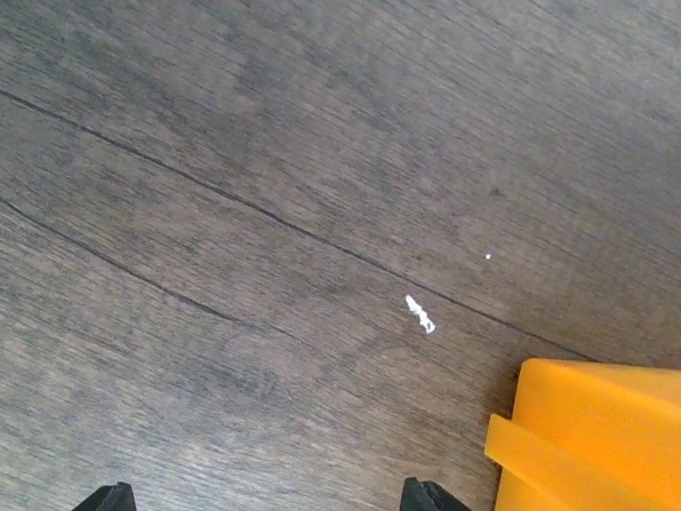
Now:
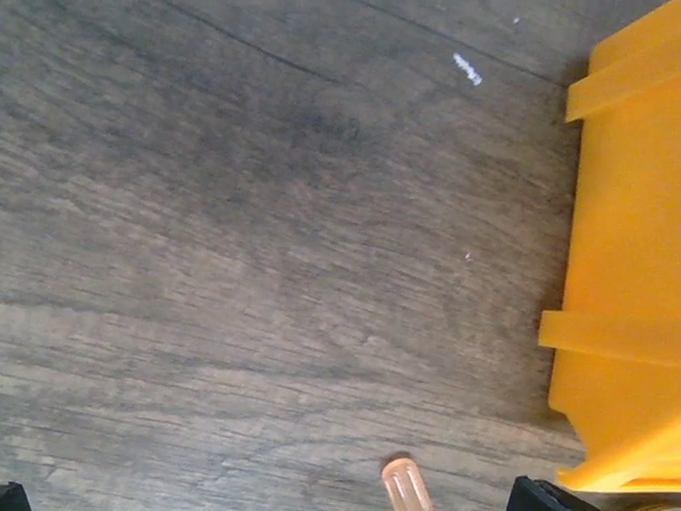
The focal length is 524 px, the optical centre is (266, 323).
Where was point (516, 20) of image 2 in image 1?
[487, 257]
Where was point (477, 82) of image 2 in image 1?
[430, 329]
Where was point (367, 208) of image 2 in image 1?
[275, 475]
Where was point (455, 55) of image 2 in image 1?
[406, 297]
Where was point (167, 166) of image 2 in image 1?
[28, 425]
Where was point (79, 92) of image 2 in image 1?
out of view
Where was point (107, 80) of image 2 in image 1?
out of view
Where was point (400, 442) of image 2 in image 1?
out of view
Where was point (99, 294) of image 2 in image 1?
out of view
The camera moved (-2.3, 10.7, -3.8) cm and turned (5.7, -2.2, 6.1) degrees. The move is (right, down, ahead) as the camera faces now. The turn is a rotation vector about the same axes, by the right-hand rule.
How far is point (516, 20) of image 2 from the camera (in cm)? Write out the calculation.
In image 1: (487, 257)
Lens distortion: small
Without the rotation = (487, 257) rotated by (-5.7, 2.2, -6.1) degrees = (503, 284)
Shift in y = 284 - 20 = 264 px
Pixels from centre = 284 - 323 = -39 px
Depth = (focal length * move down - pixels from centre * move ahead) / shift = (524 * 10.7 - (-39) * (-3.8)) / 264 = (5606.8 - 148.2) / 264 = 5458.6 / 264 = 20.7 cm
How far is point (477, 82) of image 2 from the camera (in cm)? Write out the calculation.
In image 1: (430, 329)
Lens distortion: small
Without the rotation = (430, 329) rotated by (-5.7, 2.2, -6.1) degrees = (456, 363)
Shift in y = 363 - 82 = 281 px
Pixels from centre = 363 - 323 = 40 px
Depth = (focal length * move down - pixels from centre * move ahead) / shift = (524 * 10.7 - 40 * (-3.8)) / 281 = (5606.8 - (-152)) / 281 = 5758.8 / 281 = 20.5 cm
